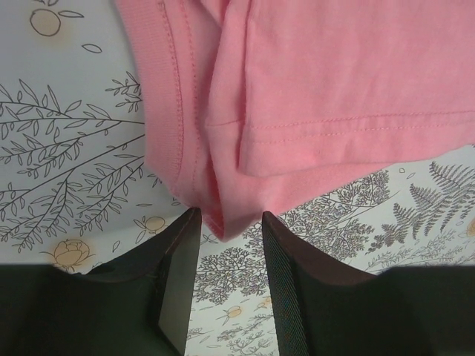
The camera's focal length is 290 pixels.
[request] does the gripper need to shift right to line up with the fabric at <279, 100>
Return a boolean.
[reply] true
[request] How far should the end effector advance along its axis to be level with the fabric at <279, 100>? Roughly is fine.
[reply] roughly 1 in
